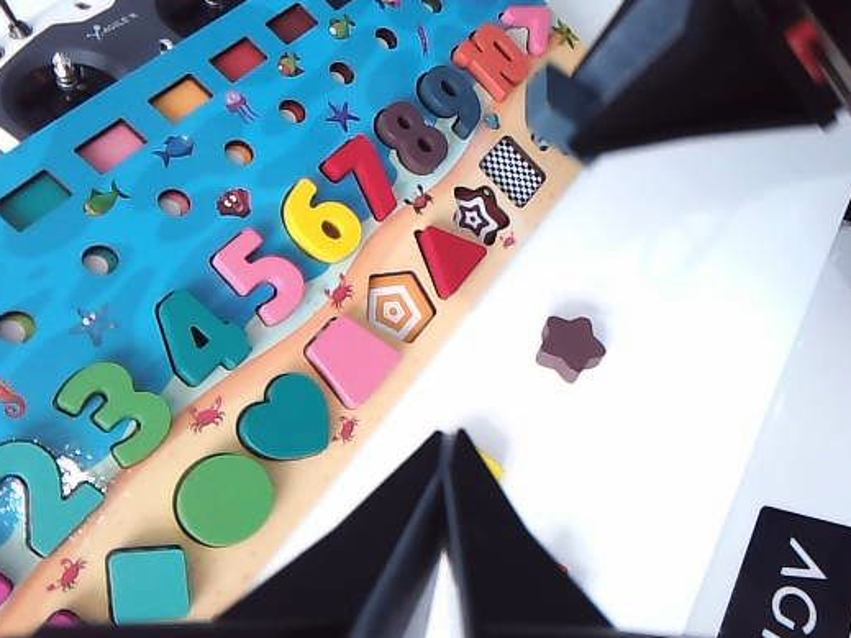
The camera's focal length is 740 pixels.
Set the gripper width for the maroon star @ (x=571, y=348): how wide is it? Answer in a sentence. I'd put it at 3.1 centimetres.
